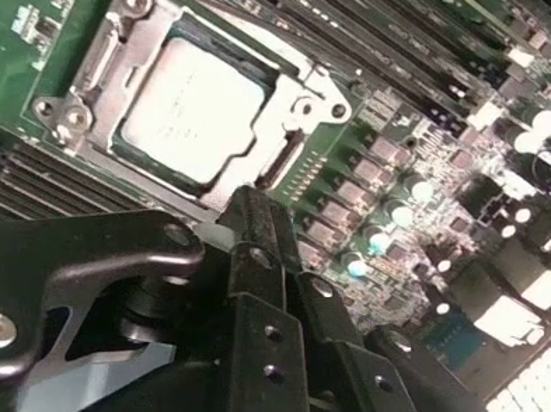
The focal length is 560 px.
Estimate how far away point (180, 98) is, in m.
0.201
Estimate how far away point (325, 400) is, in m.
0.095
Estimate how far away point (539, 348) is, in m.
0.223
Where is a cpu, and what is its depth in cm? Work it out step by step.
Position in the image: (189, 108)
Endpoints: (167, 166), (225, 63)
Span in pixels = √((225 − 167)² + (166 − 63)²) = 118 px
True span ≈ 4.4 cm
Depth = focal length × true span / span in pixels = 560 × 4.4 / 118 = 20.9 cm
